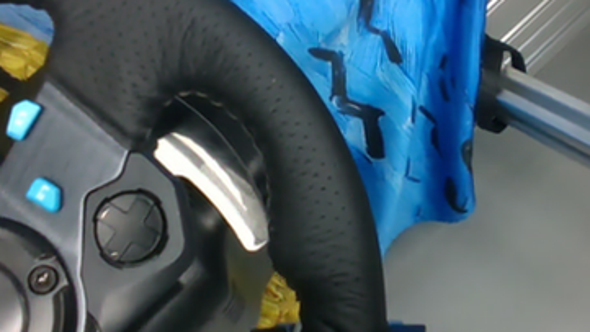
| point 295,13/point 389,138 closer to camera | Point 295,13. |
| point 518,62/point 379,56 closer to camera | Point 379,56. |
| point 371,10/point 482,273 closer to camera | Point 371,10. |
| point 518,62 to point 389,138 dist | 13.6 centimetres. |
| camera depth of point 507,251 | 73.4 centimetres. |
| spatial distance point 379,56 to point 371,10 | 3.4 centimetres. |
